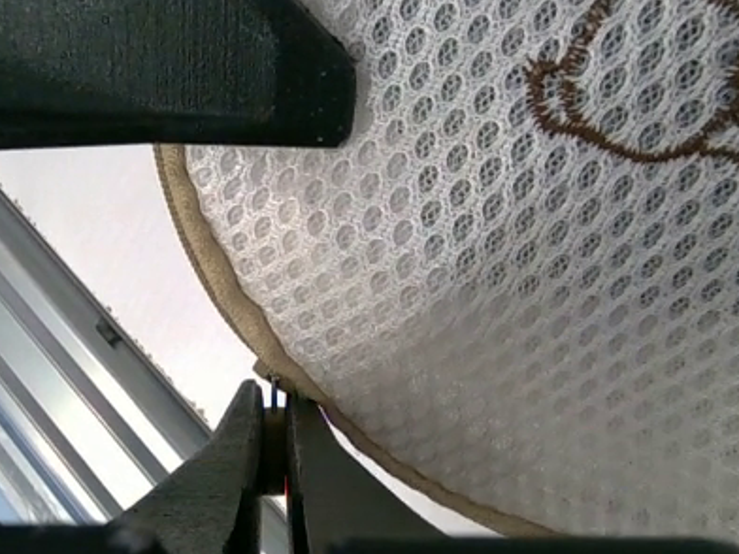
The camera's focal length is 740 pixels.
Determine whether point column 679, row 262 is positioned at a distance of less than 6.7 centimetres from the camera. Answer: No.
Looking at this photo, what's the depth of point column 421, row 61? A rough figure will do. Spell it out. Answer: Twelve centimetres.
Report the depth value at point column 417, row 174. A rough figure will do. Spell it out. Answer: Twelve centimetres.
What's the depth to point column 362, row 210? A rough figure will do. Spell it out. Answer: Thirteen centimetres.
Camera-to-point column 381, row 179 range? A rough figure will do. Spell it out. Answer: Twelve centimetres.
What's the camera depth reading for point column 649, row 374? A rough figure will do. Spell it out. Answer: Fourteen centimetres.
how far away is point column 213, row 155 from the camera in this shot
A rough figure will do. Spell it out. Answer: Thirteen centimetres.
